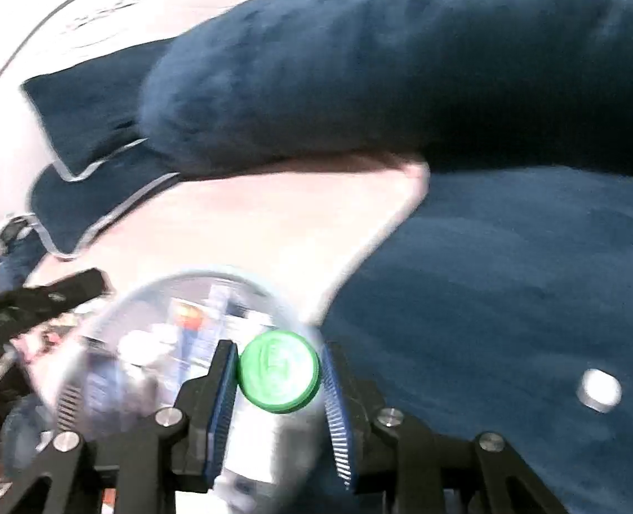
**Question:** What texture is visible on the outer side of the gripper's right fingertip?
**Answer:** It has a series of fine parallel ridges.

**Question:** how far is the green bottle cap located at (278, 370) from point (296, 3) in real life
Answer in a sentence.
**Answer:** Taking depth into account, point (296, 3) and the green bottle cap located at (278, 370) are 23.9 in apart.

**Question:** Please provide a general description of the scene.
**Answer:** A black two-fingered gripper is positioned around a round green cap, above a translucent container holding assorted small items. Dark blue fabric, partly rolled or folded, lies across a pale pink surface. A small white cylindrical object rests on the dark fabric to the right.

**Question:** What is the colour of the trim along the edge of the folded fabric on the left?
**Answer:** Light grey or white

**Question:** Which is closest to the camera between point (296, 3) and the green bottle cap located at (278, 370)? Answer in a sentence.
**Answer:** From the camera's viewpoint, the closer of point (296, 3) and the green bottle cap located at (278, 370) is the green bottle cap located at (278, 370).

